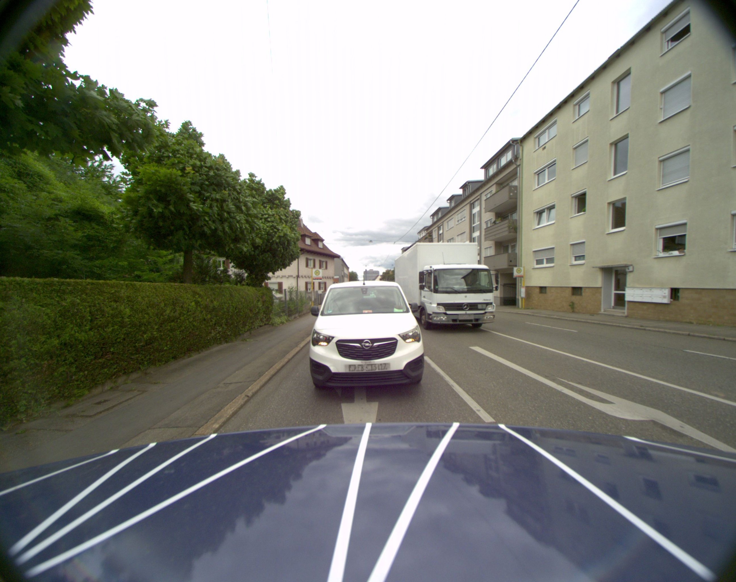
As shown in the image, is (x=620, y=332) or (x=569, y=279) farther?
(x=569, y=279)

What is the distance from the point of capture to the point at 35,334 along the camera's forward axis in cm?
292

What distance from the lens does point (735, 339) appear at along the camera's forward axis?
26.1 ft

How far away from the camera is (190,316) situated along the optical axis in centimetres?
552

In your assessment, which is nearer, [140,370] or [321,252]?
[140,370]

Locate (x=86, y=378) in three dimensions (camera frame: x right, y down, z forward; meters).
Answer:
(-3.85, 1.16, 3.52)

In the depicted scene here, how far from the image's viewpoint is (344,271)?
6262 cm

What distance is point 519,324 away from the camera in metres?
12.0

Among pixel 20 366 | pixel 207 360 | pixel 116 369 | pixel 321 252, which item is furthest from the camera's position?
pixel 321 252

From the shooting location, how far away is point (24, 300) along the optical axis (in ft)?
9.60

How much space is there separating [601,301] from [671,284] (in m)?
3.29

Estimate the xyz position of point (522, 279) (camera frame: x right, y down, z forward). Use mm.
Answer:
(12199, -1141, 20677)

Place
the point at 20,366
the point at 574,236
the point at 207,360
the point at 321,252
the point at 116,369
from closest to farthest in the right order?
the point at 20,366, the point at 116,369, the point at 207,360, the point at 574,236, the point at 321,252

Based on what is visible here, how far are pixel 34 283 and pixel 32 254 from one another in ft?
3.01

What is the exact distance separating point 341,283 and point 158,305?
51.9 m

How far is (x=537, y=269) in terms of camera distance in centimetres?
1903

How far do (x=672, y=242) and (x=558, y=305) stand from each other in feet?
20.8

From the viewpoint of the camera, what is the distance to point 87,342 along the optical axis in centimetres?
347

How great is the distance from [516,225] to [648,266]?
10.3 m

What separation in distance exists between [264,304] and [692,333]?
15384 millimetres

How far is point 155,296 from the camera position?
475cm

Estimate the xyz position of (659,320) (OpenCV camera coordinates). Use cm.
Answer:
(1268, 115, 1131)

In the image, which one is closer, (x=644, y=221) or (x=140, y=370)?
(x=140, y=370)
